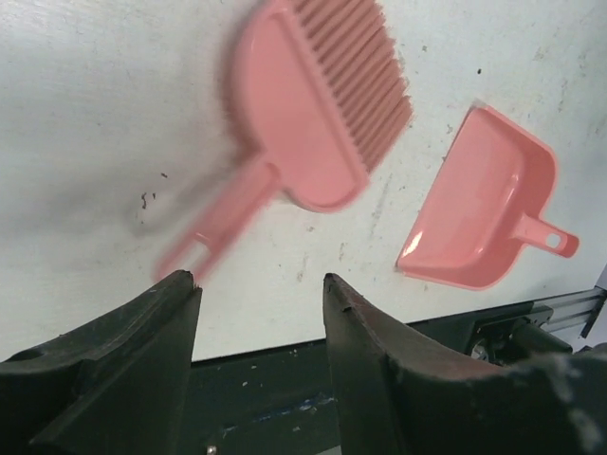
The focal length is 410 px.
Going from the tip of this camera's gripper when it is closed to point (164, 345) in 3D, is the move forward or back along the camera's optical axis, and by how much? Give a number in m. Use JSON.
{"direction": "back", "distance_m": 0.046}

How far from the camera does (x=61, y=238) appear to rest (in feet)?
0.604

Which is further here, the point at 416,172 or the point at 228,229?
the point at 416,172

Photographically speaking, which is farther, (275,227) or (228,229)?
(275,227)

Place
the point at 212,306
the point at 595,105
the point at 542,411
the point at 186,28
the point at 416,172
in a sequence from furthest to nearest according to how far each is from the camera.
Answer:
the point at 595,105, the point at 416,172, the point at 212,306, the point at 186,28, the point at 542,411

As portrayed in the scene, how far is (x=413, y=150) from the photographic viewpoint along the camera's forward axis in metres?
0.306

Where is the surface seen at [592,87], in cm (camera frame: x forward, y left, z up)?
(42.5, -28.3, 13.8)

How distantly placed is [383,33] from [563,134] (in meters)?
0.281

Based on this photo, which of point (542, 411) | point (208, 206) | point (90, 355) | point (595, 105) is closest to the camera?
point (542, 411)

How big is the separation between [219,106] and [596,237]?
0.606m

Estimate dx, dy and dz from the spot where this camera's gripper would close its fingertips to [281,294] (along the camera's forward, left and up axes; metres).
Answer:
(0.137, -0.001, -0.028)

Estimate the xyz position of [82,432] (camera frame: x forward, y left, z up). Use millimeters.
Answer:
(60, 34, -32)

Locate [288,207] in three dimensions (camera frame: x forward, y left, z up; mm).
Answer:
(258, 10, 13)

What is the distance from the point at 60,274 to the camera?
190 millimetres

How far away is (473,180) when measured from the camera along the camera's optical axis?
0.368 metres

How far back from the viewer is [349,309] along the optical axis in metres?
0.104

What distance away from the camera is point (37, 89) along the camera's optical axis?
15.7cm

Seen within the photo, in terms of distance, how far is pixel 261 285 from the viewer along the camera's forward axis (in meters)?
0.271

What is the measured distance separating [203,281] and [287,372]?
0.124 m

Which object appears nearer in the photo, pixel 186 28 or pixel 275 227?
pixel 186 28

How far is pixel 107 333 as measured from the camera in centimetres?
8.4

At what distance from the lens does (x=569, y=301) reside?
2.144 ft

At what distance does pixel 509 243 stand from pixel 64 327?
379 millimetres

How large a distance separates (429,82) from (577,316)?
603mm

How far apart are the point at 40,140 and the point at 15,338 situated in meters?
0.100

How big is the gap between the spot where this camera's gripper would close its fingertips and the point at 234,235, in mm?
94

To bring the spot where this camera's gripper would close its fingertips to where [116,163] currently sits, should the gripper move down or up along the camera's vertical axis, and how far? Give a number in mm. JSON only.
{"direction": "up", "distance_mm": 49}
